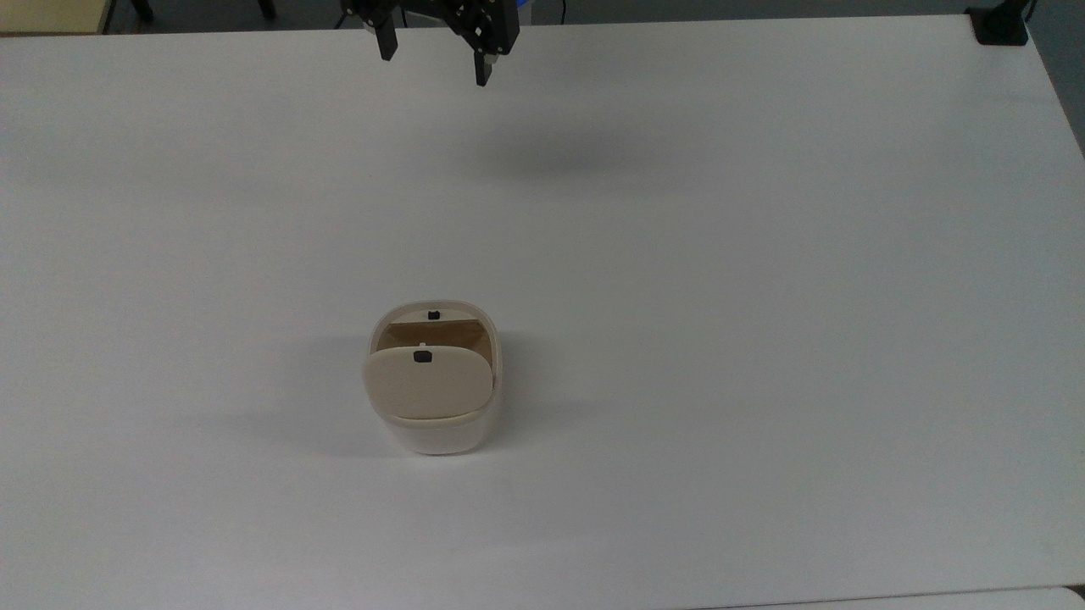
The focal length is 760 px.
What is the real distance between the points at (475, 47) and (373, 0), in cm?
9.9
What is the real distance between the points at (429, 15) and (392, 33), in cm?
6.6
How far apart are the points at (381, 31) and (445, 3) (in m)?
0.085
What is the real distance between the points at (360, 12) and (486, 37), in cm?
11.3
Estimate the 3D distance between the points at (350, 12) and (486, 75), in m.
0.123
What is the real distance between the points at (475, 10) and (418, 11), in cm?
4.7
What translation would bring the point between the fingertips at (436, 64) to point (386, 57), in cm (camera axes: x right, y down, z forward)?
-4.3, -0.6, -0.3
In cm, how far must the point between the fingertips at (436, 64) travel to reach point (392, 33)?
4.6
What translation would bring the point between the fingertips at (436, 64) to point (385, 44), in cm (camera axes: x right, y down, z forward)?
-4.2, -1.3, -1.5
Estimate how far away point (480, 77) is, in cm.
65.1
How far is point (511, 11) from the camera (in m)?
0.599
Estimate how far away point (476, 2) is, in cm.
61.4
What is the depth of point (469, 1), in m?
0.614
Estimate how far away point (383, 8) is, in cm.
61.1
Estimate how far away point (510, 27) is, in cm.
61.6
